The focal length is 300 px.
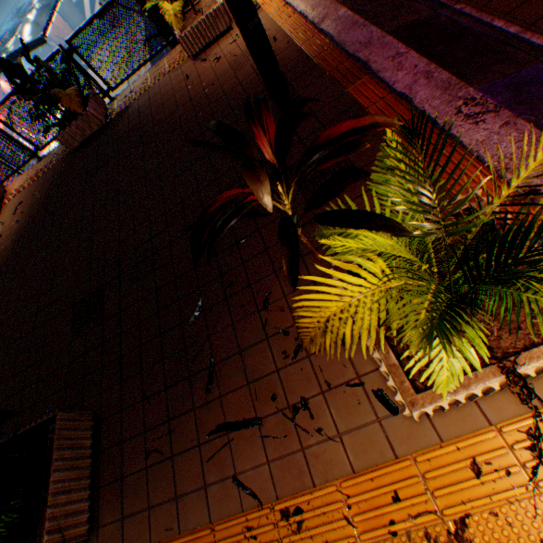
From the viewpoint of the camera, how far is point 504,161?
2.32 metres

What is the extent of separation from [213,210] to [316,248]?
6.43 ft

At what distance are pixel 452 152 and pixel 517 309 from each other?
0.70 meters

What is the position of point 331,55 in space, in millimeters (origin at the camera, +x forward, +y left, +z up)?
(3951, -789, 2836)

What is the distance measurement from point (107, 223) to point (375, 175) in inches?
174

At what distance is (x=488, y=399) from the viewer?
1.80 meters

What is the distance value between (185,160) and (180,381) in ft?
10.7

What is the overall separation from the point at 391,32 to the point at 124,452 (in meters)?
5.42

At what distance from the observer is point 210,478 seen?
2.28m

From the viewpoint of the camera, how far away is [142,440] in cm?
269

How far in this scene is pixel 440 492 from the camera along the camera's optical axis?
169cm

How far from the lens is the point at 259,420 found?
232 centimetres

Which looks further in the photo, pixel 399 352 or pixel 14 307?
pixel 14 307

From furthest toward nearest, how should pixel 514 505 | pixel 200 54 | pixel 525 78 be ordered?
pixel 200 54 > pixel 525 78 > pixel 514 505

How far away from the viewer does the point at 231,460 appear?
227 cm

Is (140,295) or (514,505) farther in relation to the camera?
(140,295)

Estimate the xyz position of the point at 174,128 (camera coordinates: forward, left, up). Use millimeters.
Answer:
(5069, 1683, 2445)

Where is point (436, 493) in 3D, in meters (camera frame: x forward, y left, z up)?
(1.70, -0.94, -1.27)

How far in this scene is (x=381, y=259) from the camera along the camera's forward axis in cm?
155

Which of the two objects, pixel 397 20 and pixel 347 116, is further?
pixel 397 20

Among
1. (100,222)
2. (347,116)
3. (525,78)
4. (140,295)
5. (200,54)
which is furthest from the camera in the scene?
(200,54)

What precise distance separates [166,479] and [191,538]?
468 millimetres

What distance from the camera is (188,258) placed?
3.49 meters
